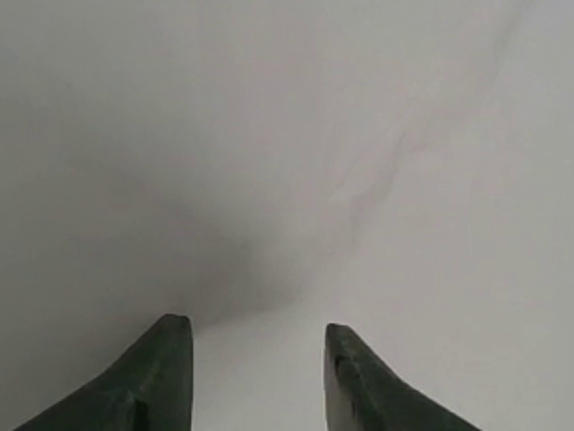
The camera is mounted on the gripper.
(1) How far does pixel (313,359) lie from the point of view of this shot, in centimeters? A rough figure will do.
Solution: 17 cm
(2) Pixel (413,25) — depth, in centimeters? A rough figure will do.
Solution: 17 cm
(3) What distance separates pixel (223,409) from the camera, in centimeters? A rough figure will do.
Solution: 16 cm
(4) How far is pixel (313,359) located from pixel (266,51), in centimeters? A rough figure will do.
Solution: 7 cm
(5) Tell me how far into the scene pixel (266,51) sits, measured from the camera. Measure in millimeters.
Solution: 152 mm
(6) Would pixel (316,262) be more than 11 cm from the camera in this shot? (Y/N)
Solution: Y
